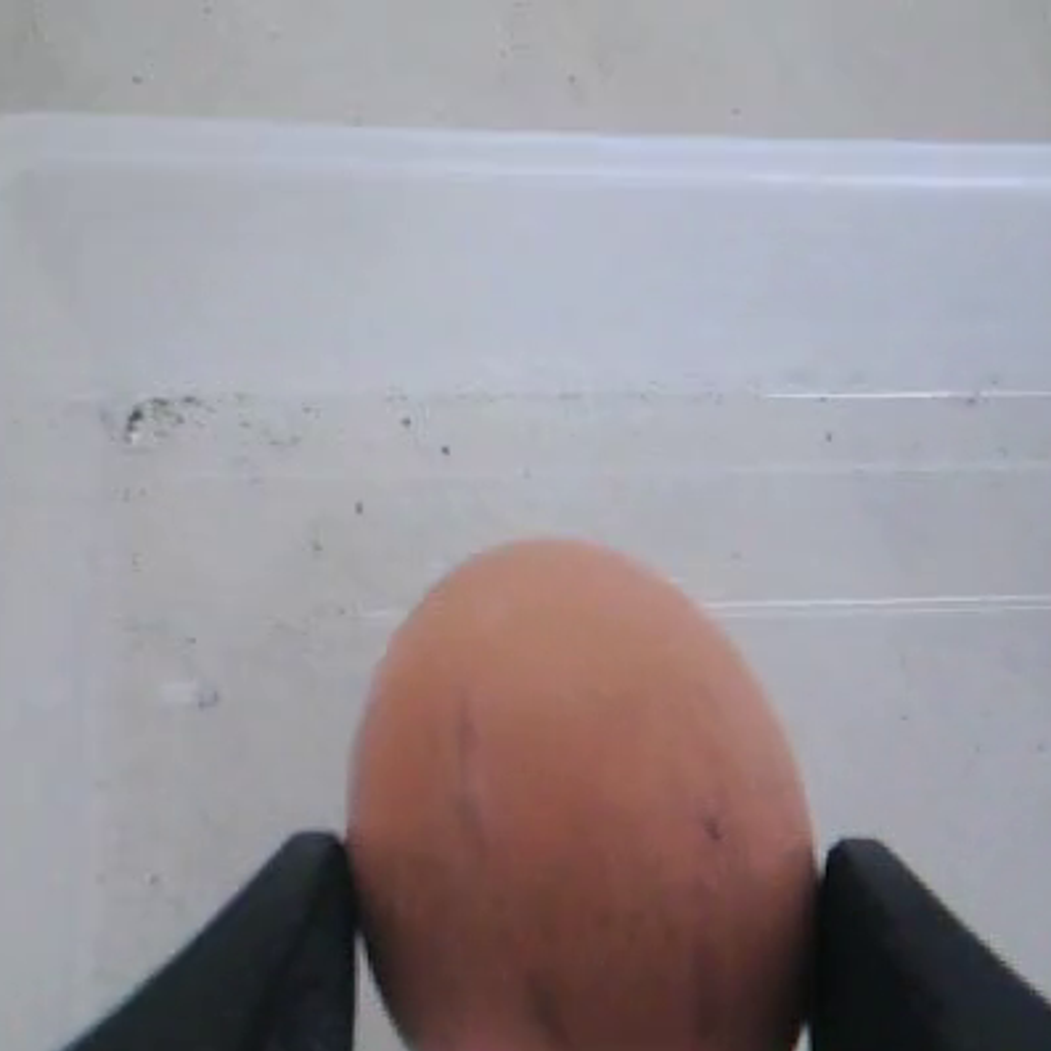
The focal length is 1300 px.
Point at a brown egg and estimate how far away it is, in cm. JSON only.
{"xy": [583, 859], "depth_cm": 10.0}
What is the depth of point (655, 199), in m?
0.230
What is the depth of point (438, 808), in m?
0.104
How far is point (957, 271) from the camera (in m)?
0.236
